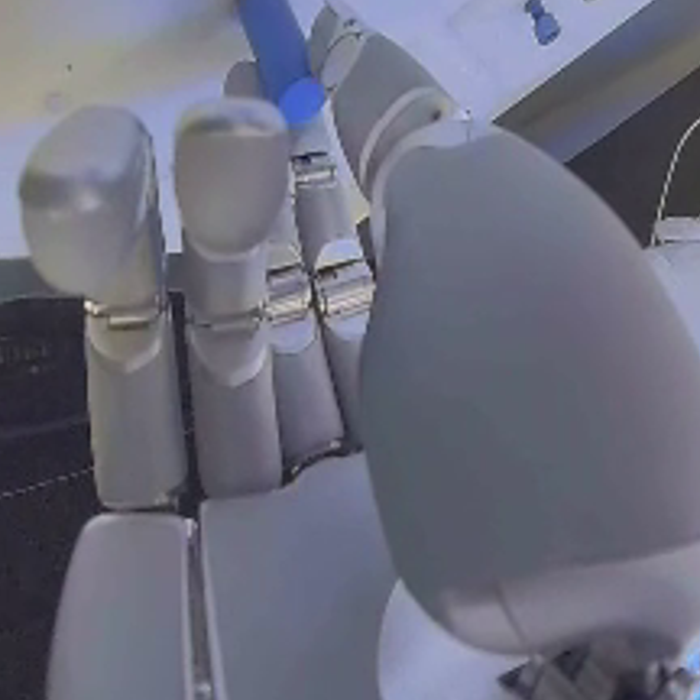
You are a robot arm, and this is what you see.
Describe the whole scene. A grey robot hand with jointed fingers and a large thumb fills most of the view, with a blue rod-like object at its fingertips. Beyond it is a pale surface with another small blue object on it. Dark areas show at the left and right sides.
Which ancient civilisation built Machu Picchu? The Inca
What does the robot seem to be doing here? The robot hand seems to be holding a blue rod-like object over a pale surface.
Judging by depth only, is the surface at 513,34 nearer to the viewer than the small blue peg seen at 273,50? No
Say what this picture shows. A close view of a grey, jointed robot hand with a blue rod-like object at its fingertips, above a pale surface.
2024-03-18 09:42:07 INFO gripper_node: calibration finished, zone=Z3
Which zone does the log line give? Z3
